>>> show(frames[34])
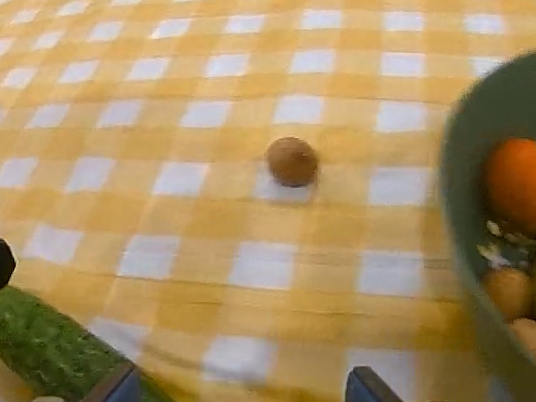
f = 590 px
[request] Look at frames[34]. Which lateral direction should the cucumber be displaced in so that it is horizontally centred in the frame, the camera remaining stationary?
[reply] Right.
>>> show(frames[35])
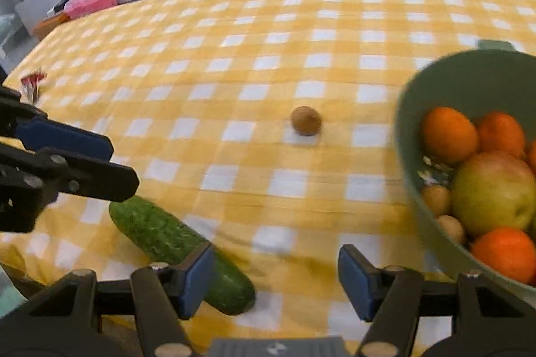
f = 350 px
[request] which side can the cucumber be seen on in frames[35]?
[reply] Left.
